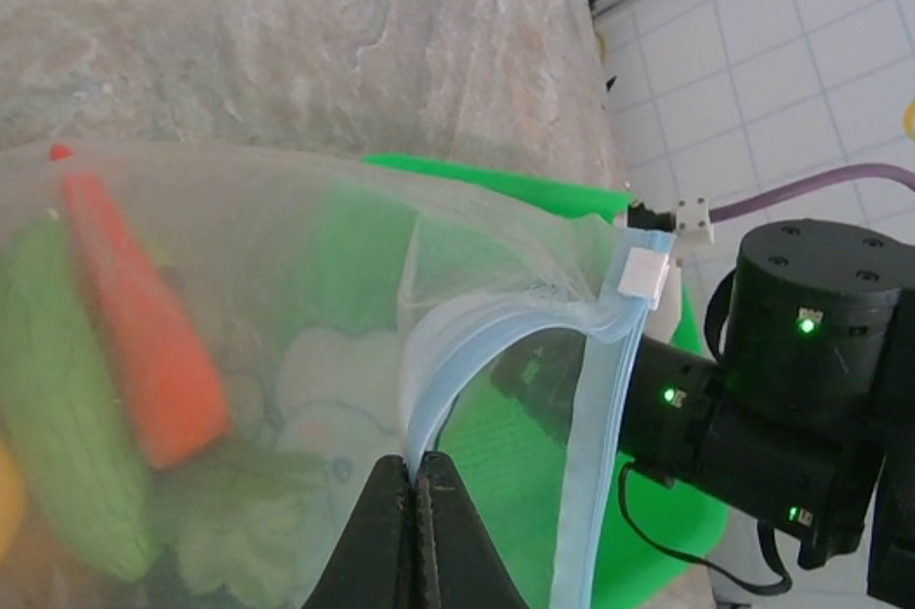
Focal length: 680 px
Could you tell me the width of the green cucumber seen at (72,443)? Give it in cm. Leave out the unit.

4.0

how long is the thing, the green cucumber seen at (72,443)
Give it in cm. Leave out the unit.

14.1

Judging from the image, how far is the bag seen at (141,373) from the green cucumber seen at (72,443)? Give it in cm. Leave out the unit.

3.4

